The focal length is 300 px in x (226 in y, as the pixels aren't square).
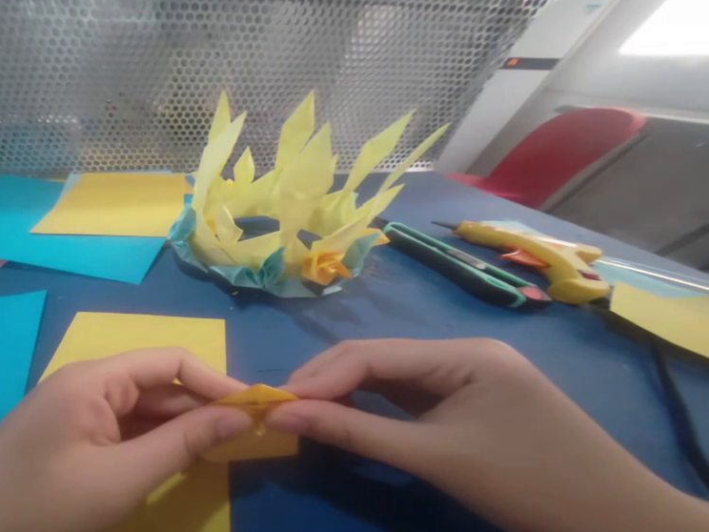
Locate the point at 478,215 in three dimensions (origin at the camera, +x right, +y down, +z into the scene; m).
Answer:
(0.130, -0.078, 0.490)

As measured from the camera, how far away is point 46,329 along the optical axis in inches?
5.01

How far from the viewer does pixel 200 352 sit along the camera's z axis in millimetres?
165

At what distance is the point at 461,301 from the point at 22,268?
0.356 metres

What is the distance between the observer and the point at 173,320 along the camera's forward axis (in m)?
0.177

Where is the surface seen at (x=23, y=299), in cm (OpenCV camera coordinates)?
(-21.6, 3.1, 13.5)

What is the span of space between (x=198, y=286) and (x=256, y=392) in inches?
5.59

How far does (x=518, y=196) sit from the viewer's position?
2.262 meters

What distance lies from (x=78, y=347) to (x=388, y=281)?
252 millimetres

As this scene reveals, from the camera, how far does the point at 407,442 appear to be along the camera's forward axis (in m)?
0.118

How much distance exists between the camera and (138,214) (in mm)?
269

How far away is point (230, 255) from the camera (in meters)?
0.213

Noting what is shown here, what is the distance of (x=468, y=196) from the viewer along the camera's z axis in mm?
568

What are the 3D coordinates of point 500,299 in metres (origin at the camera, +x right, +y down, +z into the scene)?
(0.096, 0.034, 0.308)

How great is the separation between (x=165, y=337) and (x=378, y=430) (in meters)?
0.126

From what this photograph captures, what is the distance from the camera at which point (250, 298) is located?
22.5cm
